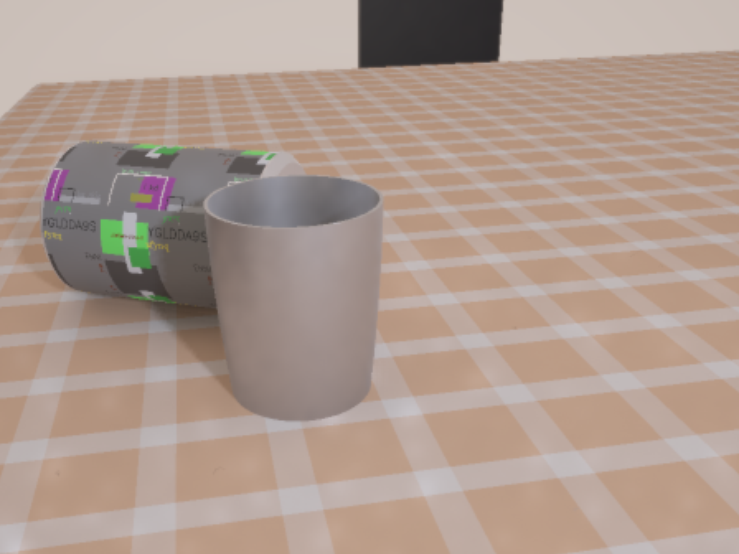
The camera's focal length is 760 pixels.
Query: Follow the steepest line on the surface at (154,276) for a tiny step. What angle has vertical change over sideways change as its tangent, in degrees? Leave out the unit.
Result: 71
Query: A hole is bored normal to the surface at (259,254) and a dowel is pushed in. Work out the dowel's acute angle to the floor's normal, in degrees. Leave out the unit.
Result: 89
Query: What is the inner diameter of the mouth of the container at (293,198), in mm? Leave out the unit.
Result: 61
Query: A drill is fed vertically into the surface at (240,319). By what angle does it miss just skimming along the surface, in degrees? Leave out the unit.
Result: 3
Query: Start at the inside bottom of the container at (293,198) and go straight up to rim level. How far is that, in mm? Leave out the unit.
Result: 71
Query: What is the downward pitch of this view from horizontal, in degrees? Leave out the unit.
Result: 23
